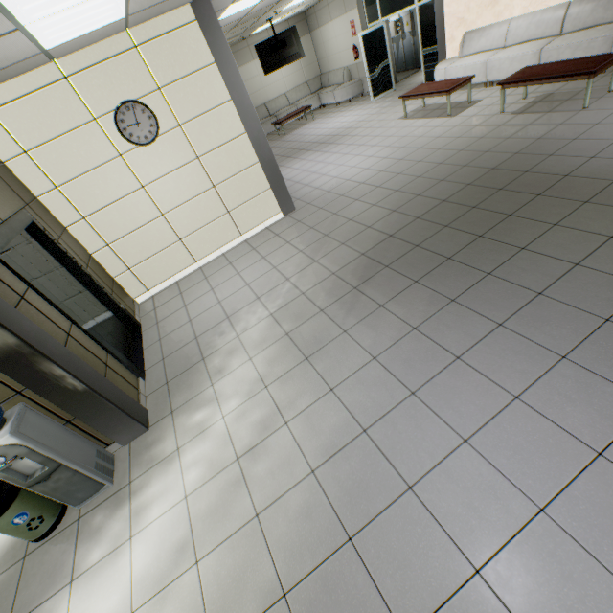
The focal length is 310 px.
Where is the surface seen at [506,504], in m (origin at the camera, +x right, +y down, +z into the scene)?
(1.17, 1.16, 1.80)

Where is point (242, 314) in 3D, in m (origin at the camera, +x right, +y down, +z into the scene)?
(-0.87, 0.11, 4.19)

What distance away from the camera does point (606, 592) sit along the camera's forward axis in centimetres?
144

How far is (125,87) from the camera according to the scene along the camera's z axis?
4.30 metres

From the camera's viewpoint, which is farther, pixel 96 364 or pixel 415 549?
pixel 96 364

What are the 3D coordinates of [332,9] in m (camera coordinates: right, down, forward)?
(0.98, -11.05, 11.39)

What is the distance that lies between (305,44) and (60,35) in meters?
13.4

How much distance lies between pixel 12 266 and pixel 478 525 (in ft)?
13.6

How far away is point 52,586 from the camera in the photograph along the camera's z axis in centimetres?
240

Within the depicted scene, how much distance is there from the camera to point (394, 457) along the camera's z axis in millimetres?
2201

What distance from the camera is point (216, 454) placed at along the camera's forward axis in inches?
108

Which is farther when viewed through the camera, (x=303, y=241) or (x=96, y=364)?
(x=303, y=241)

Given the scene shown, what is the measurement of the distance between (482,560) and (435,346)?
1.50 metres

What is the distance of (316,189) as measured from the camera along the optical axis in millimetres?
6688

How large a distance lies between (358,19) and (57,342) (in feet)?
44.8

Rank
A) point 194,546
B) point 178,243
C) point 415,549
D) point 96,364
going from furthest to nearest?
point 178,243 → point 96,364 → point 194,546 → point 415,549

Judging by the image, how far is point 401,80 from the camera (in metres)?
12.0

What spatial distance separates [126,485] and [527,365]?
360 centimetres

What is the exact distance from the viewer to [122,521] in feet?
8.51

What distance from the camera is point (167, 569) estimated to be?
7.20 feet

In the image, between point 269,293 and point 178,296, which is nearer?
point 269,293

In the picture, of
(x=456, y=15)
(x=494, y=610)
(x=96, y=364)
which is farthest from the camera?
(x=456, y=15)

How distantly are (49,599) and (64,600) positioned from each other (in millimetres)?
163
